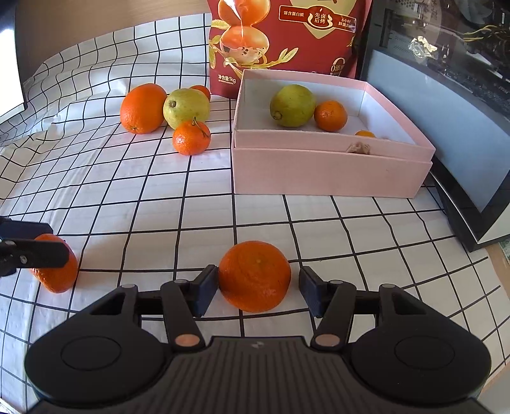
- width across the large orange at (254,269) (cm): 4
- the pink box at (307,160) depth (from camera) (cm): 19
